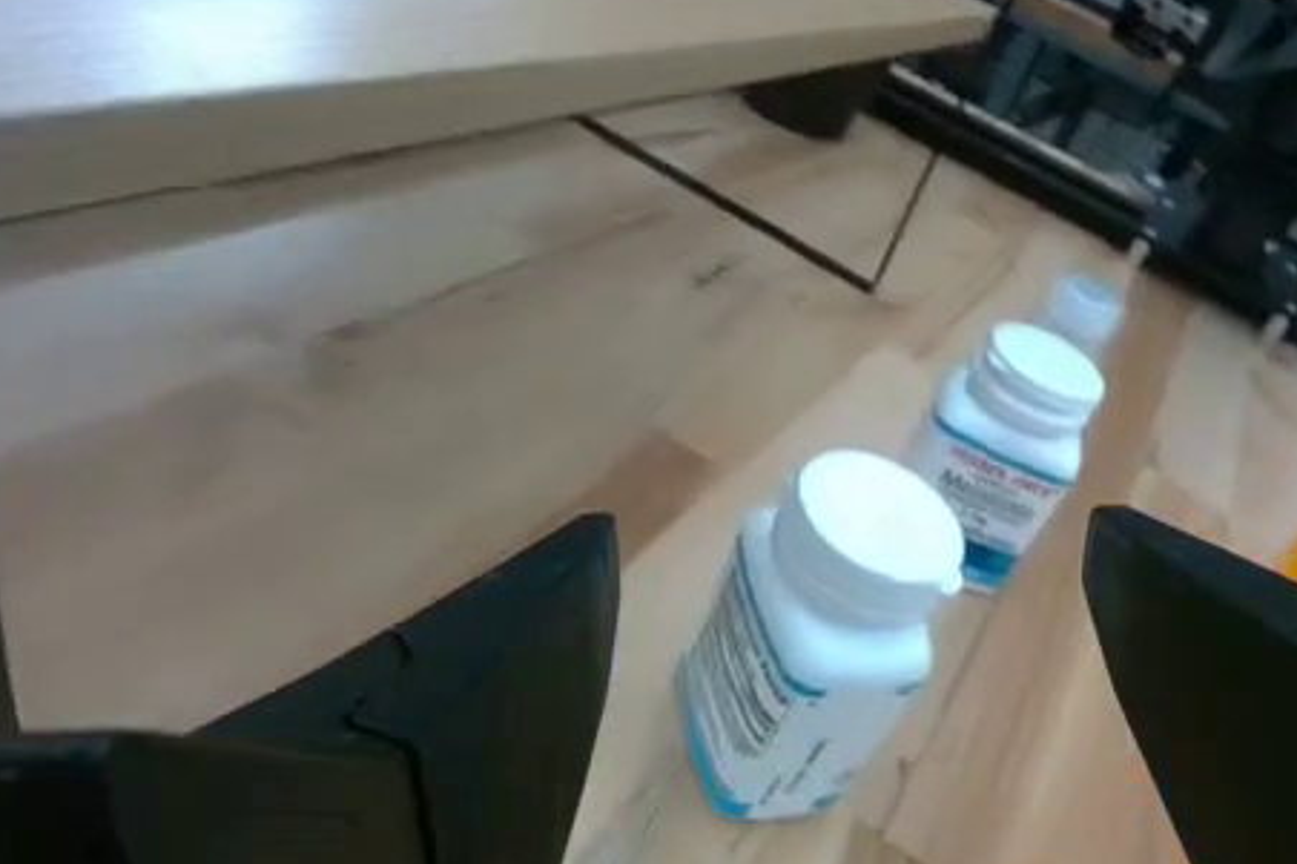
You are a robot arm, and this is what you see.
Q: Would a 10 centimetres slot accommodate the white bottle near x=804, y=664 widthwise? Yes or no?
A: Yes.
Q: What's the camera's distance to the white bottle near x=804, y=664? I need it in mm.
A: 193 millimetres.
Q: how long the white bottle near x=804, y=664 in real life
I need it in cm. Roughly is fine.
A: 9 centimetres.
